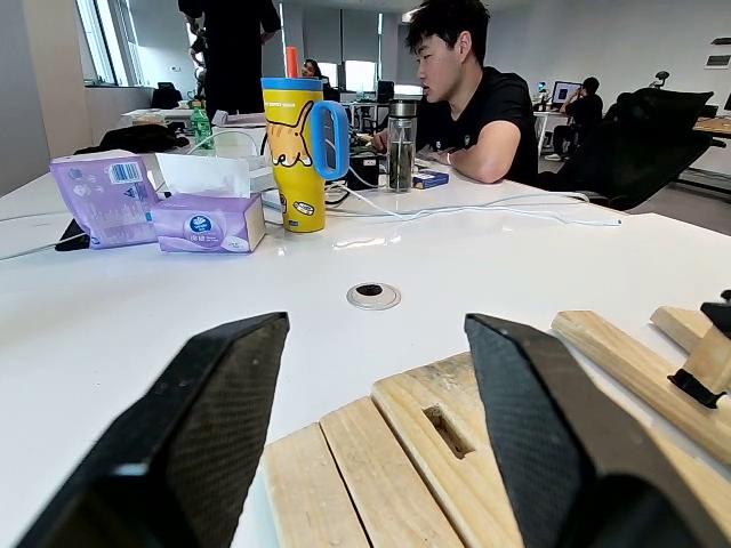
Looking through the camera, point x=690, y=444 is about 0.211 m away.
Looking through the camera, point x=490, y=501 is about 0.159 m away.
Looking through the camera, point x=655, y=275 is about 0.426 m away.
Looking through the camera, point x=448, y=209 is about 0.664 m away.
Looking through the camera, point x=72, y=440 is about 0.206 m away.
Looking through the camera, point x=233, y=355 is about 0.069 m away.
